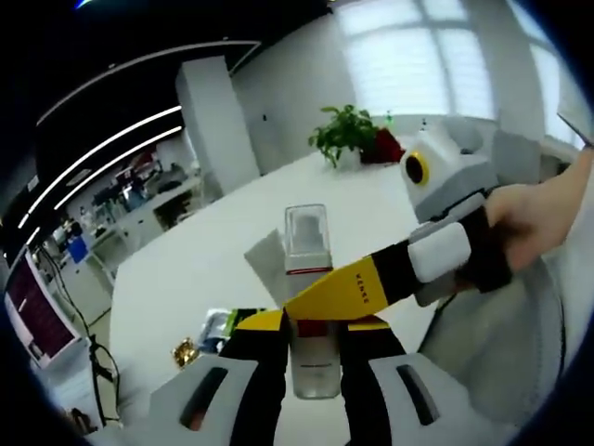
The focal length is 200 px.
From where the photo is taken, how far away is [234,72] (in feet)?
9.996

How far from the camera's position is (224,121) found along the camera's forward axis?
2554mm

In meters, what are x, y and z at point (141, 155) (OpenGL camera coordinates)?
(-4.299, 1.780, -3.785)

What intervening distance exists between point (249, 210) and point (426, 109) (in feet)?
7.077

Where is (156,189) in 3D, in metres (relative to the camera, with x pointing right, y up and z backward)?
(-2.738, 0.618, -2.959)

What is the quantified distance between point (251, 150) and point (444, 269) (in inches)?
130.08

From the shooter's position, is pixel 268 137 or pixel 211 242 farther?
pixel 268 137

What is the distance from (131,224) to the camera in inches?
64.40

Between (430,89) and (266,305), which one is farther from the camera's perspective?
(430,89)

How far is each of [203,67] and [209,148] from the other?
4.442ft

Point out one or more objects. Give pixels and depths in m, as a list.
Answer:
- worktop [186, 269]: 0.570 m
- pump bottle [314, 359]: 0.092 m

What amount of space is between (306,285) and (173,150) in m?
5.868

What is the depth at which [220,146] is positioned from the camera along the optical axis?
2633mm

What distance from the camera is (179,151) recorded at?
14.632 ft

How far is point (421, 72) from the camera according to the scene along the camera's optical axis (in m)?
1.370

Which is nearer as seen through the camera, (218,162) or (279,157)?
(218,162)

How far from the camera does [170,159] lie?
4.313m

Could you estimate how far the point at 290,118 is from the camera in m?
2.896
